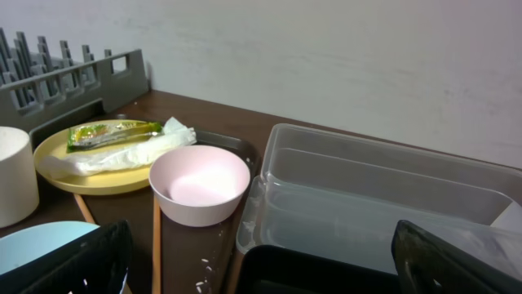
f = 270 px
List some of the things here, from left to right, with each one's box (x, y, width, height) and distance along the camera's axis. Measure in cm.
1. white cup: [0, 127, 39, 101]; 26.3 cm
2. gray dish rack: [0, 28, 148, 118]; 37.3 cm
3. light blue bowl: [0, 221, 99, 53]; 22.8 cm
4. yellow plate: [33, 120, 116, 75]; 33.8 cm
5. crumpled white tissue: [38, 118, 159, 61]; 39.7 cm
6. green snack wrapper: [67, 122, 95, 31]; 39.2 cm
7. wooden chopstick: [73, 194, 59, 100]; 29.4 cm
8. dark brown tray: [84, 130, 177, 164]; 27.1 cm
9. pink bowl: [149, 145, 101, 82]; 36.1 cm
10. wooden chopstick: [152, 197, 9, 97]; 26.6 cm
11. black plastic container: [236, 245, 164, 49]; 25.6 cm
12. clear plastic container: [237, 125, 285, 148]; 38.0 cm

